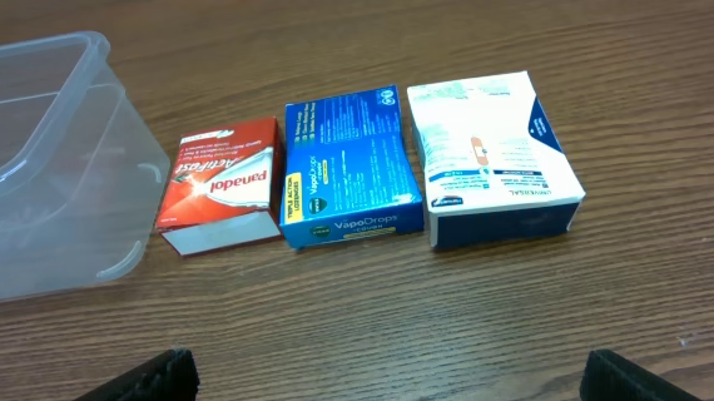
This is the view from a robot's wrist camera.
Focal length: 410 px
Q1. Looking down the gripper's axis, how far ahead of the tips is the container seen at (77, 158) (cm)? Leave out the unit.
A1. 14.0

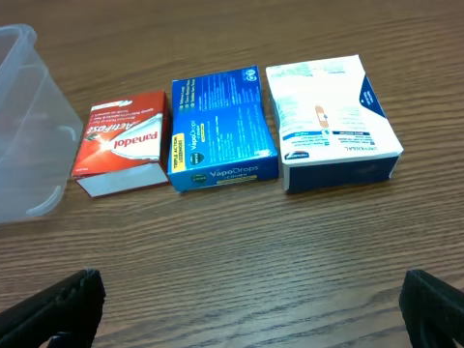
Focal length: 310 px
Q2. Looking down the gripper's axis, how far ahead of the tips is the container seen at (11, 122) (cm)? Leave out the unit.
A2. 13.9

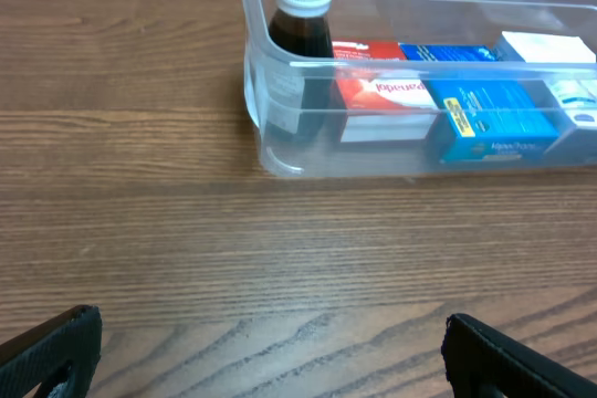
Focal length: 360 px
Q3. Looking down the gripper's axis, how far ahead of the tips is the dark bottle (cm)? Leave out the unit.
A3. 14.9

